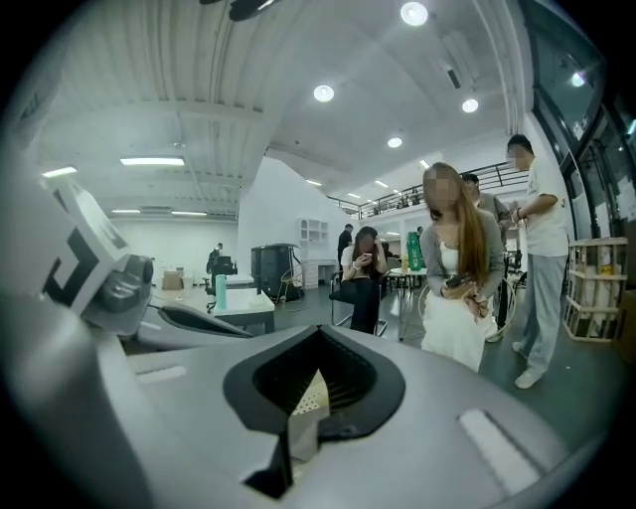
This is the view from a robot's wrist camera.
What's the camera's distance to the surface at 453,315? 0.37 m.
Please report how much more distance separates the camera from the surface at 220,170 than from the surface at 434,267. 1.89 m.
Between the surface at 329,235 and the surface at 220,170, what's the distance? 3.40 m.
